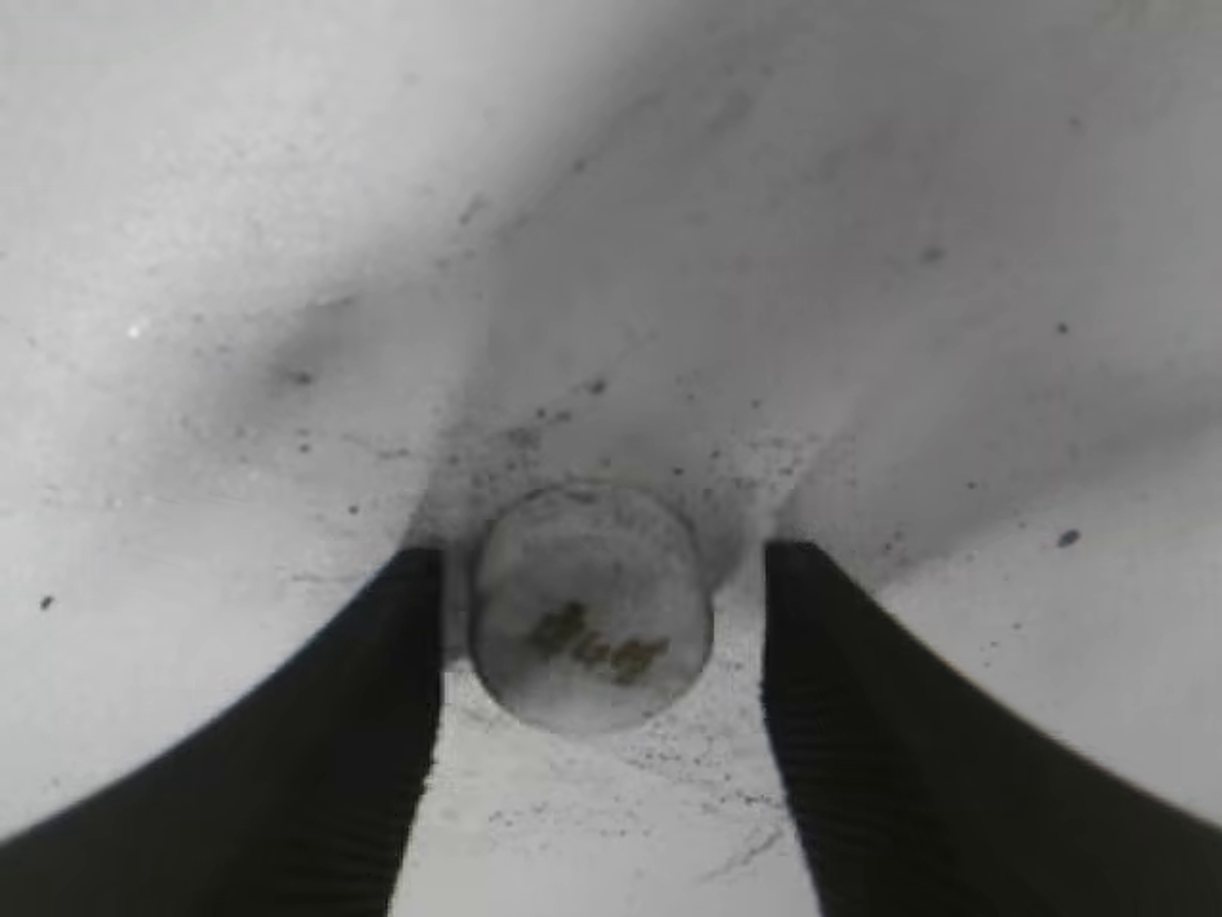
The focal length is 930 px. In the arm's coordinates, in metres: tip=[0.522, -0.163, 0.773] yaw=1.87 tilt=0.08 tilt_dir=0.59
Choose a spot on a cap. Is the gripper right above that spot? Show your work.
Cap: pixel (589, 608)
Spot straight below the gripper: (606, 620)
Error right in the image: about -0.003 m
Error up in the image: about 0.013 m
Image right, in the arm's axes = (cos(yaw), sin(yaw)) = (cos(1.87), sin(1.87)) = (-0.295, 0.956)
Image up, in the arm's axes = (-sin(yaw), cos(yaw)) = (-0.956, -0.295)
Move = error right * image right + error up * image up = -0.003 * (-0.295, 0.956) + 0.013 * (-0.956, -0.295) = (-0.012, -0.007) m
Goal = tip + move = (0.522, -0.163) + (-0.012, -0.007) = (0.510, -0.170) m
Distance to move = sqrt((-0.012)^2 + (-0.007)^2) = 0.014 m
Lined up (within 0.02 m)? 0.014 < 0.02, so yes
